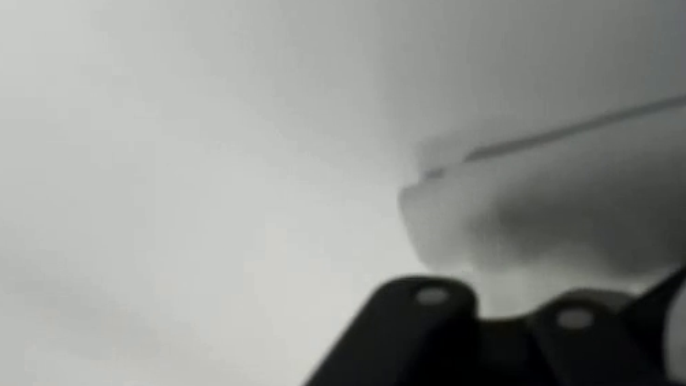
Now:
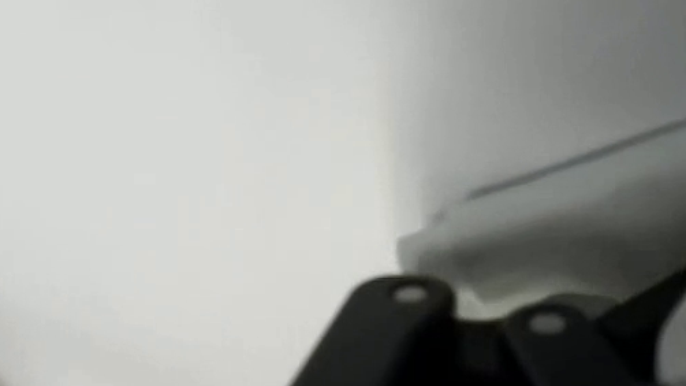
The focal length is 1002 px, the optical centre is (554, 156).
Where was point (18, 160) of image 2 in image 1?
out of view
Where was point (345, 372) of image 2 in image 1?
on the gripper
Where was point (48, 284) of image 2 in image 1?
out of view
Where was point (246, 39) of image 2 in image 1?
out of view
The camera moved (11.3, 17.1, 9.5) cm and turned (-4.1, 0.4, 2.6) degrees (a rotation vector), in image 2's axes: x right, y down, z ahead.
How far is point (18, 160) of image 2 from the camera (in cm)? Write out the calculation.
In image 1: out of view, so can't triangulate
Depth: about 15.5 cm
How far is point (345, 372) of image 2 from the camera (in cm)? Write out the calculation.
In image 1: it moves with the camera, so can't triangulate
Depth: about 11.2 cm
